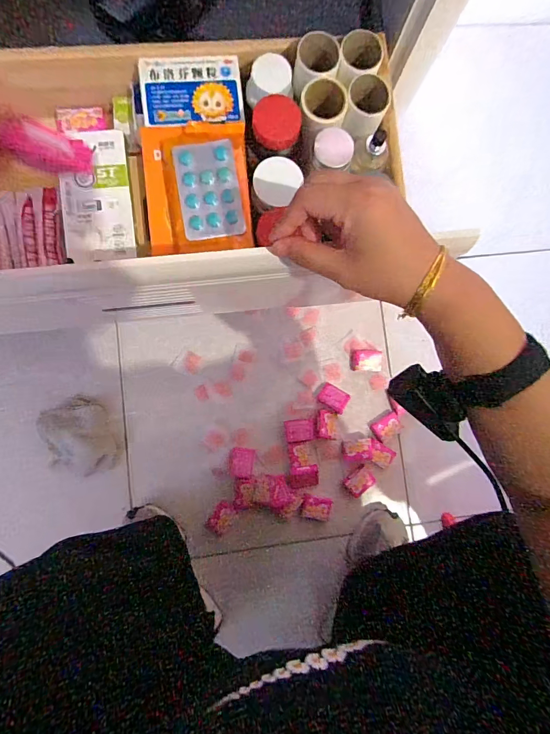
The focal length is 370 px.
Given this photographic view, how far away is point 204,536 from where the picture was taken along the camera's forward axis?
677mm

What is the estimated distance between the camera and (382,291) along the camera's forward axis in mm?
267

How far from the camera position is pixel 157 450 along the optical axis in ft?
2.250

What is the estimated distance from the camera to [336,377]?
28.64 inches

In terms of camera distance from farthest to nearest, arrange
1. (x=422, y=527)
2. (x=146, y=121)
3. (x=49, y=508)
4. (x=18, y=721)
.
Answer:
1. (x=422, y=527)
2. (x=49, y=508)
3. (x=146, y=121)
4. (x=18, y=721)

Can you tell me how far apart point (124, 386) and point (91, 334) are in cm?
11.2

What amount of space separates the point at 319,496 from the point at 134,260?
0.532 meters

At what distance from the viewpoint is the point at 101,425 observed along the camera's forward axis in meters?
0.682

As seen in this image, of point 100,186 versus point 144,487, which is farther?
point 144,487

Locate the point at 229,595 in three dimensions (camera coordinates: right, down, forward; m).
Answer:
(-0.081, 0.404, 0.662)

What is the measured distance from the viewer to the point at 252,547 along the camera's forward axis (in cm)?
67.2

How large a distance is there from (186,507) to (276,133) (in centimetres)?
59.9

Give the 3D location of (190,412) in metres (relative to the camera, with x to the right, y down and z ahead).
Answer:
(-0.155, 0.084, 0.691)

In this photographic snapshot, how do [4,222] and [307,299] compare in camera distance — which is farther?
[307,299]

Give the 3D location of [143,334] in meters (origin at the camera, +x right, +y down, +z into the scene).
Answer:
(-0.242, -0.059, 0.690)

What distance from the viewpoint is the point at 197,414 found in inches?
27.19

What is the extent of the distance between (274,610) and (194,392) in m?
0.407

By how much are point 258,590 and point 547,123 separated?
1.277 m

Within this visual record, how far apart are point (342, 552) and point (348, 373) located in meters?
0.325

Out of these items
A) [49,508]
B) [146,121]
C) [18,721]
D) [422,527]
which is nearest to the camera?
[18,721]

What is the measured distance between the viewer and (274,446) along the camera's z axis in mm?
681

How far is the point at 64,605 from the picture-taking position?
357 mm

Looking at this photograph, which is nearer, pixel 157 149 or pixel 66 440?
pixel 157 149
